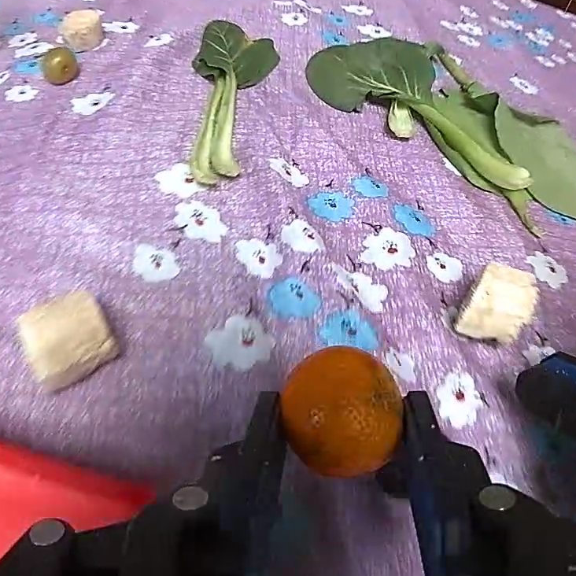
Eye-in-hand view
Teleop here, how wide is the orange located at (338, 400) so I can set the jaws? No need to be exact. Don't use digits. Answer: Three centimetres.
